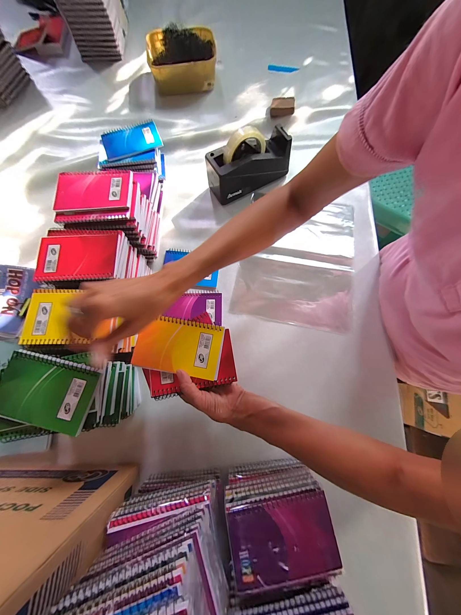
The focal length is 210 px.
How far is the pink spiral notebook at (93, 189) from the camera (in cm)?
37.7
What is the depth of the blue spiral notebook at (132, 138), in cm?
49.6
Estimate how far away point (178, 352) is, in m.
0.31
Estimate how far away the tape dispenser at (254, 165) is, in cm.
49.5
